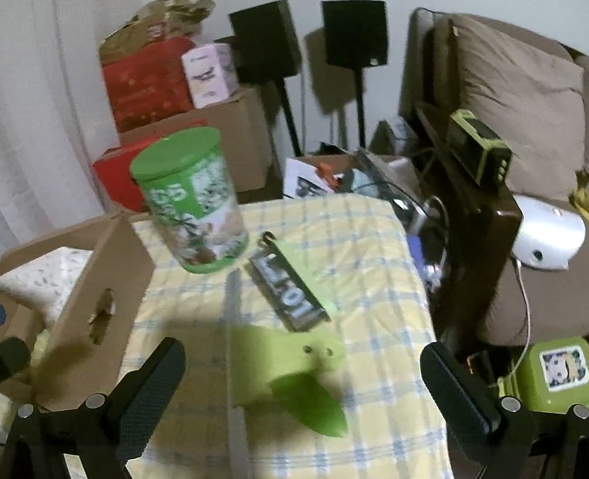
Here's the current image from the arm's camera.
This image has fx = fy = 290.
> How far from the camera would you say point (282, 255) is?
approx. 0.290m
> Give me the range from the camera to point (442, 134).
approx. 0.590m
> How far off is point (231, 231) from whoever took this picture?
approx. 0.323m
